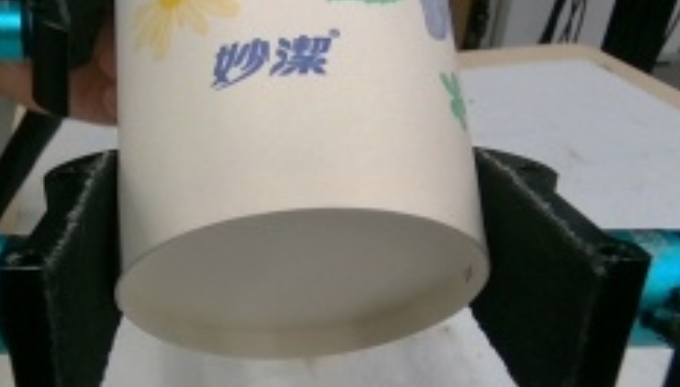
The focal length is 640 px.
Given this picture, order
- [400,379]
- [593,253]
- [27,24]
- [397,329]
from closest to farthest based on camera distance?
1. [593,253]
2. [397,329]
3. [27,24]
4. [400,379]

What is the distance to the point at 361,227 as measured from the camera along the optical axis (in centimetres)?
8.3

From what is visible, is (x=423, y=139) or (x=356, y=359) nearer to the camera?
(x=423, y=139)

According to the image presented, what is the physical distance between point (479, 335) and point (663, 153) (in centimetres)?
25.4

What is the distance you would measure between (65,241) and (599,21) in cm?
170.3

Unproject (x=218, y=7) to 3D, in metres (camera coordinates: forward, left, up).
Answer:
(0.087, 0.017, 0.025)

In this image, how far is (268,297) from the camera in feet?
0.322

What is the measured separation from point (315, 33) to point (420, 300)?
0.046 metres

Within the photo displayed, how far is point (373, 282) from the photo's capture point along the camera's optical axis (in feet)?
0.324

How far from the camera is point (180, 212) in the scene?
80 millimetres

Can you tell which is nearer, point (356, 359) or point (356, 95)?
point (356, 95)

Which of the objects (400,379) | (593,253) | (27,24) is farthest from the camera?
(400,379)

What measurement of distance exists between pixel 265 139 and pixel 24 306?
35 millimetres

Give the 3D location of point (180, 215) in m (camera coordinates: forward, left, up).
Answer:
(0.080, 0.021, -0.003)

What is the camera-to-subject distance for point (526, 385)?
0.095m

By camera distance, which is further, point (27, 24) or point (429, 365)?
point (429, 365)

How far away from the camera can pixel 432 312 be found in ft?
0.353

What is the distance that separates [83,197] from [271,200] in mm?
28

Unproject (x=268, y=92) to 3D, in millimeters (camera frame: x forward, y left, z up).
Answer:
(82, 9, 13)

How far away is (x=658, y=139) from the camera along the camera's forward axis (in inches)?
19.74

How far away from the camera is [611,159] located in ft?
1.543

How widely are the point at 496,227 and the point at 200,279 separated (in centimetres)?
4.5

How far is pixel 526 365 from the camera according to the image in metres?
0.094
